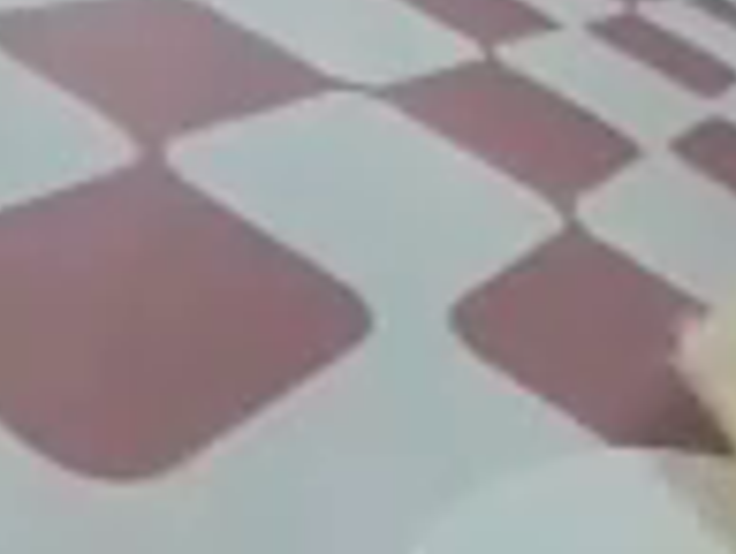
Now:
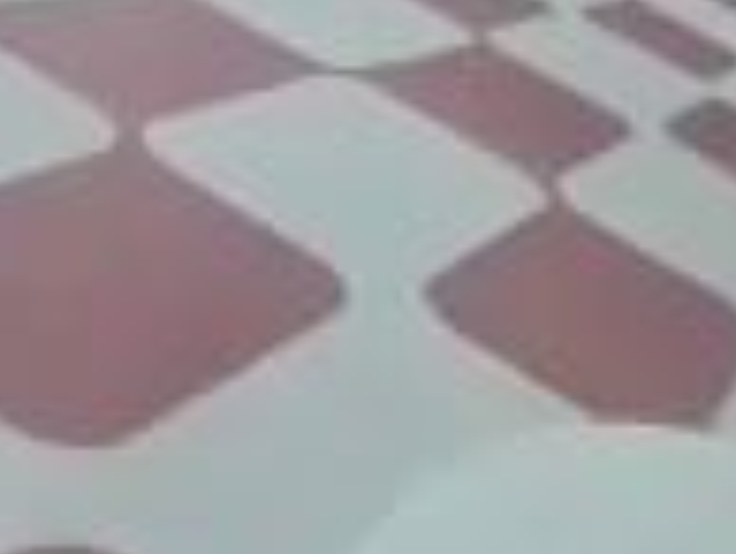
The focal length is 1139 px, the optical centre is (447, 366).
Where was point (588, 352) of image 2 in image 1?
[607, 379]
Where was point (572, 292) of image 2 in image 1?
[591, 317]
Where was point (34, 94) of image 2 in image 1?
[54, 107]
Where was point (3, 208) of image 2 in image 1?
[29, 227]
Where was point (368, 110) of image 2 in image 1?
[384, 127]
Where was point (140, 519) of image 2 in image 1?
out of view
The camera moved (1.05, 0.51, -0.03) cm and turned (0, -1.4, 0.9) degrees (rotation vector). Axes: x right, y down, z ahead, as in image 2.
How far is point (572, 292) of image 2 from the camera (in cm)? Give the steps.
Same point in image 1: (591, 317)
Lens distortion: small
With the camera's turn undone = (591, 317) rotated by (0, 1.4, -0.9) degrees = (619, 314)
Parallax in x = 619 - 572 = 47 px
Pixels from centre = 619 - 447 = 172 px
Depth = (focal length · move right - pixels from centre · move ahead) / parallax = (1139 · 1.05 - 172 · (-0.03)) / 47 = (1195.95 - (-5.16)) / 47 = 1201.11 / 47 = 25.6 cm
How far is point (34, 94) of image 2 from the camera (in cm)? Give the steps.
Same point in image 1: (54, 107)
Lens distortion: too large to triangulate
Estimated depth ≈ 23.8 cm
